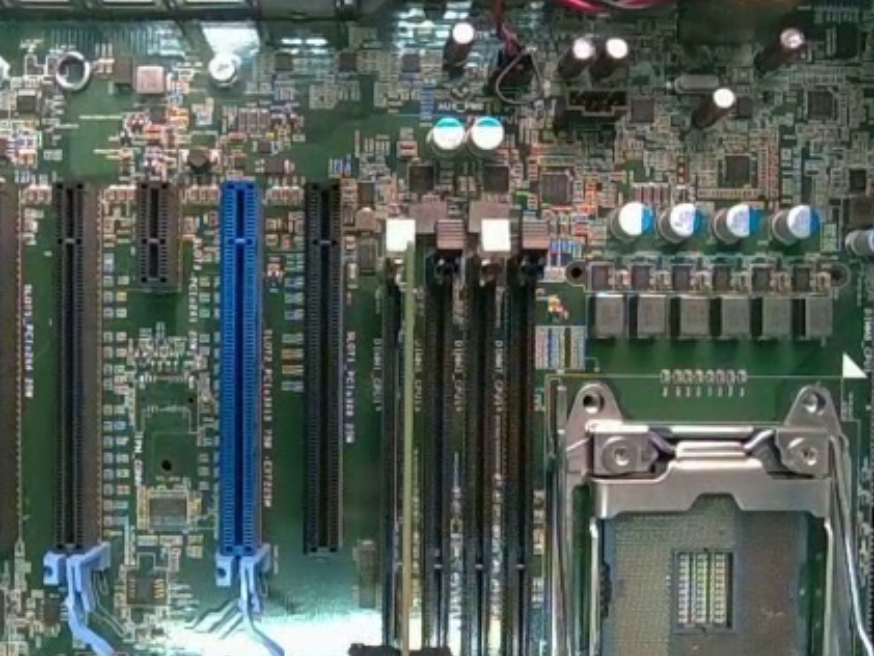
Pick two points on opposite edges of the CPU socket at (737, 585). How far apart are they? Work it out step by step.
Real size: about 7.6 cm
Edges: (550, 582), (860, 588)
Apparent size = sqrt((860 - 550)^2 + (588 - 582)^2) = 310 px
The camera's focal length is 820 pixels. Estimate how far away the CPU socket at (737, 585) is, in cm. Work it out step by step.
Distance from the camera = focal length * real size / apparent size = 820 * 7.6 / 310 = 20.1 cm
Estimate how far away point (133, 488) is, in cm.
20.8
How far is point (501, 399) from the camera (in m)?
0.207
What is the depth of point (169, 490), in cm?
20.8
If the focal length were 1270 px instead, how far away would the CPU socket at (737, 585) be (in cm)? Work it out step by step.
Distance from the camera = focal length * real size / apparent size = 1270 * 7.6 / 310 = 31.1 cm
